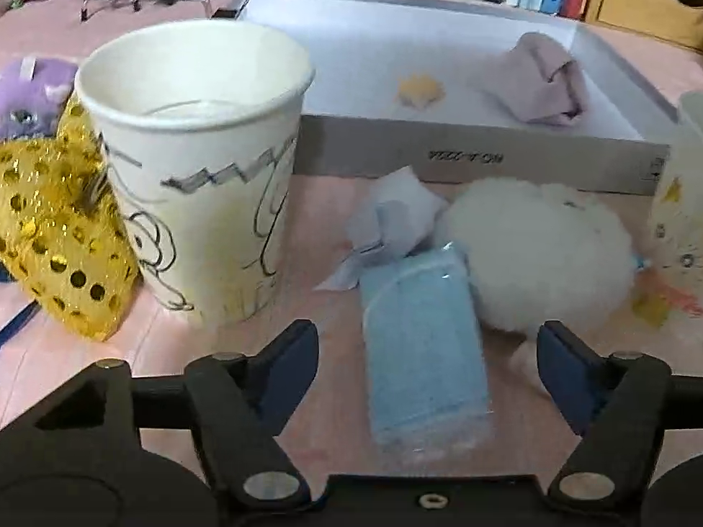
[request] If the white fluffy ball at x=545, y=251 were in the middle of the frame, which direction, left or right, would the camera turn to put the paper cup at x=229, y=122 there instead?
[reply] left
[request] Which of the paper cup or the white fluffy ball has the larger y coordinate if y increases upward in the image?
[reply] the paper cup
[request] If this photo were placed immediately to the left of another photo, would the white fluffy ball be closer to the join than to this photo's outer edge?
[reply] yes
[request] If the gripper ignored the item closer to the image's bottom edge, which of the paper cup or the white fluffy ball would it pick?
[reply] the paper cup
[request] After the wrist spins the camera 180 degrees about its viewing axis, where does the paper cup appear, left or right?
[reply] right
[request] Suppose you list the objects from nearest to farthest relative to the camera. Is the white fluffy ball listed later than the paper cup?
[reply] yes
